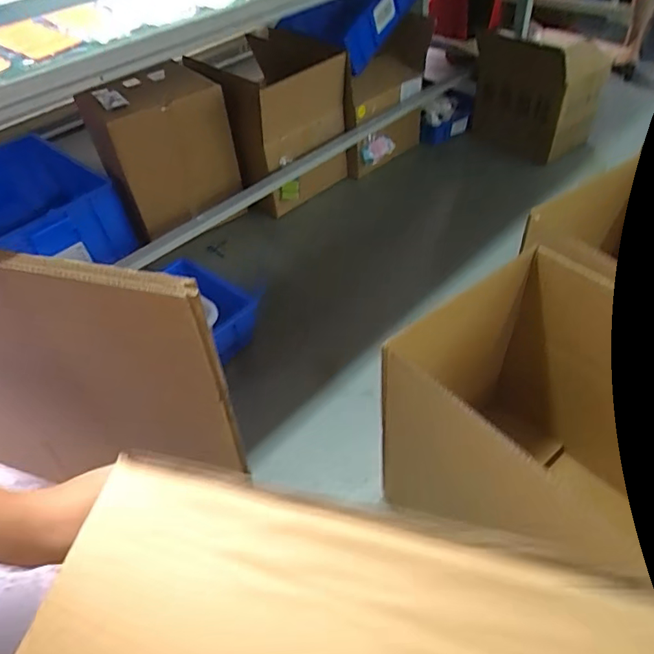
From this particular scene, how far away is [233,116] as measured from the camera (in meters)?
1.495

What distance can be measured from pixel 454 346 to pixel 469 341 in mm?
36

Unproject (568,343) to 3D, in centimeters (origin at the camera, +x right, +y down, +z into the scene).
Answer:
(40.0, 2.7, 81.4)

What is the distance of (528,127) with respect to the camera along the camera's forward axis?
5.523 ft

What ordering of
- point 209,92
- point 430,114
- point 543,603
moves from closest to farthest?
point 543,603, point 209,92, point 430,114

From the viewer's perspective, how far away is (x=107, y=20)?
69.1cm

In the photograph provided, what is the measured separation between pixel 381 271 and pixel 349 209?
0.247 m

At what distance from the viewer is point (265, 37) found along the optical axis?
1.588m

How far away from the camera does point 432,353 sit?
0.744 meters

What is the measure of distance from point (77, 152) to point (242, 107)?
22.63 inches

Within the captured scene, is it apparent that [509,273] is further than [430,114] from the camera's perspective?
No

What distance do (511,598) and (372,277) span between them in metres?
1.606

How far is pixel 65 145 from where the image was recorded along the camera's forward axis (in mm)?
1572

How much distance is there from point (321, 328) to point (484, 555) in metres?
1.532

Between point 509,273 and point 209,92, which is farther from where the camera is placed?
point 209,92

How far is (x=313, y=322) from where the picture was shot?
1.727m

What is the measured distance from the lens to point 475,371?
892 millimetres

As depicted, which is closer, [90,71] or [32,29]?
[90,71]

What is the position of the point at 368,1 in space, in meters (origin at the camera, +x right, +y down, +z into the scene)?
(0.121, -0.941, 1.424)

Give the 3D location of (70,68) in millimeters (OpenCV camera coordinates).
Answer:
(-295, -297, 567)

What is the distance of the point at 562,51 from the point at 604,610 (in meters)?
1.731

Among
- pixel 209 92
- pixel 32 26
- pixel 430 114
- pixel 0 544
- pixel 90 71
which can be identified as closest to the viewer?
pixel 0 544

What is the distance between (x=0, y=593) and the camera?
2.881 ft
